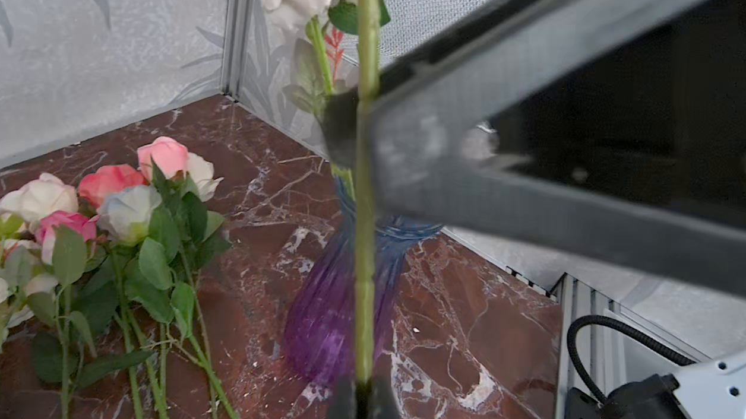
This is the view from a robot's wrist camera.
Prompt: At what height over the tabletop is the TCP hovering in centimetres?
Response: 31.1

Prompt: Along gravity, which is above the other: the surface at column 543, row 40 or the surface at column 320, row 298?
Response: surface at column 543, row 40

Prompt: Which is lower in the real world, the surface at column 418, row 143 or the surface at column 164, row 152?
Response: surface at column 164, row 152

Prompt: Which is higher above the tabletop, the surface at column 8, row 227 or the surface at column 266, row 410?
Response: surface at column 8, row 227

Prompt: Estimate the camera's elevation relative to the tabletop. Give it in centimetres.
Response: 40.3

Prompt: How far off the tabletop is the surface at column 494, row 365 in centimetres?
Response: 0.0

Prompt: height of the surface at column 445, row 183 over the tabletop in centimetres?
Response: 37.2

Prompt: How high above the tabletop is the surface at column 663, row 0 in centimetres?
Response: 40.2

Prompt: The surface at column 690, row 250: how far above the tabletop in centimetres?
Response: 37.4

